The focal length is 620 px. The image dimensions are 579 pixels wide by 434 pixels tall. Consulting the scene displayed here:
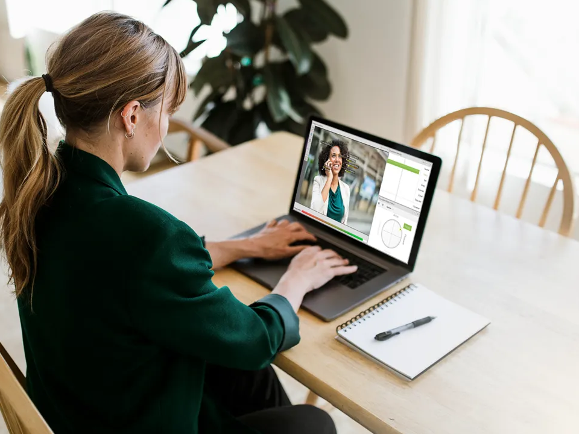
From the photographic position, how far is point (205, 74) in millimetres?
2628

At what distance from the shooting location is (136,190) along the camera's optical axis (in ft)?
5.37

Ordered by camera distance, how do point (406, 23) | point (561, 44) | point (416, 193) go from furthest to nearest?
point (406, 23), point (561, 44), point (416, 193)

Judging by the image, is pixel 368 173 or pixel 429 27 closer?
pixel 368 173

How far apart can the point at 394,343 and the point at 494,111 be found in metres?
0.86

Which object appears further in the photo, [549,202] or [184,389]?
[549,202]

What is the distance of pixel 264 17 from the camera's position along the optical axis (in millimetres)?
2643

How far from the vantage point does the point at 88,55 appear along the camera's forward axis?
37.3 inches

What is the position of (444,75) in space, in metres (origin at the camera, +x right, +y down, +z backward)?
(0.60, -0.55, -2.38)

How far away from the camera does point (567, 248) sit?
4.75 feet

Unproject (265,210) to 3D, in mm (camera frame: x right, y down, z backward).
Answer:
(-62, -16, -1576)

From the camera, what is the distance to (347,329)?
3.75ft

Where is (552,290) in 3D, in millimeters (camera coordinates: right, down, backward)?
(555, 155, -1300)

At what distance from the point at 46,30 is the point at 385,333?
3791 millimetres

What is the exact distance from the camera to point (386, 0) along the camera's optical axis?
101 inches

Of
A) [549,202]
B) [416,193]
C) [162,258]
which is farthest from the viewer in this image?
[549,202]

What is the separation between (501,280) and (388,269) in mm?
246

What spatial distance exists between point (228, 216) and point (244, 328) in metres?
0.59

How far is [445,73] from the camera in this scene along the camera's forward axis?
2374 mm

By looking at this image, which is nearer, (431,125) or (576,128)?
(431,125)

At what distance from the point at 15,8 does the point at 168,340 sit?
13.8ft

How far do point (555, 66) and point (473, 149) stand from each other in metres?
0.41

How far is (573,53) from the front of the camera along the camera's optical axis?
209 cm
